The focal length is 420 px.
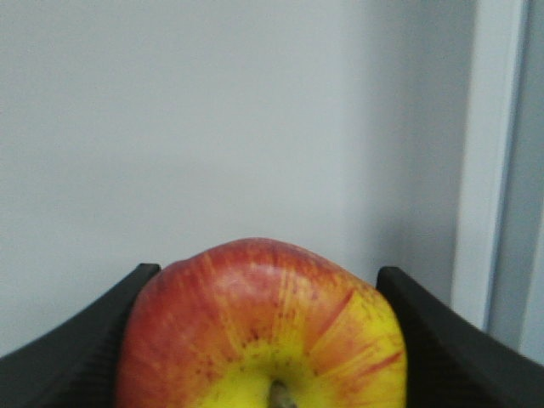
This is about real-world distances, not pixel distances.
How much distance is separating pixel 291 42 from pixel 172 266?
0.104 meters

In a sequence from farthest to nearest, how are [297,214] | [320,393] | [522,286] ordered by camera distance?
[297,214] > [522,286] > [320,393]

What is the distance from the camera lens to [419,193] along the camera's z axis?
173 millimetres

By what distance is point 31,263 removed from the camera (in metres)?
0.200

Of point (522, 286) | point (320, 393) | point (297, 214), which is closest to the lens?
point (320, 393)

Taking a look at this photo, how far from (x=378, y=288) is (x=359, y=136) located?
2.99 inches

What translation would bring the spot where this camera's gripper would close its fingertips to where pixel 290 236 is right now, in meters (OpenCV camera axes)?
(0.008, -0.009, 0.066)

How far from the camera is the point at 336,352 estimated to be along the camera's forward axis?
0.076 meters

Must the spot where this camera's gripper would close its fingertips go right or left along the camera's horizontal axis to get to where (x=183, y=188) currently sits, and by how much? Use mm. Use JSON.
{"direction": "left", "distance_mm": 39}

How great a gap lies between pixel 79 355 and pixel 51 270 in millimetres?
144

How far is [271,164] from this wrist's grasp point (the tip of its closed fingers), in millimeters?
70

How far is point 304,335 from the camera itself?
0.078 m

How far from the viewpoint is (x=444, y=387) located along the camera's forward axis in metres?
0.079

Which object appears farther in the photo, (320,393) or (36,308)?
(36,308)

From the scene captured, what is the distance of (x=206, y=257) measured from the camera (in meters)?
0.093

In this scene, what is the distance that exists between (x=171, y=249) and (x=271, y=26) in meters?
0.105

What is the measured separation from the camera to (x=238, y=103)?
171 mm

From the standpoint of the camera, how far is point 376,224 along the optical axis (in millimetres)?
182

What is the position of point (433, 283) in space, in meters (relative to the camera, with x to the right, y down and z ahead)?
(0.068, 0.039, 0.178)

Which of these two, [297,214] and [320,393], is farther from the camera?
[297,214]

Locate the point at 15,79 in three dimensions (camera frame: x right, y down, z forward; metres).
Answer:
(-0.107, -0.046, 0.178)

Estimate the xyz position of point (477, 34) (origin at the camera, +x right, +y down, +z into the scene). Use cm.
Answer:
(6.2, -4.7, 12.9)

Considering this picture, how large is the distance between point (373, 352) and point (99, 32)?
15.6cm

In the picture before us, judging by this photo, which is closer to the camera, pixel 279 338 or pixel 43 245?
pixel 279 338

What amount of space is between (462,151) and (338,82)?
0.054m

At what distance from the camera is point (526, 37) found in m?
0.129

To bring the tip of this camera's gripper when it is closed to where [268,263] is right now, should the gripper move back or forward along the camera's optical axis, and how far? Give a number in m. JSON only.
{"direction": "back", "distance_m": 0.040}
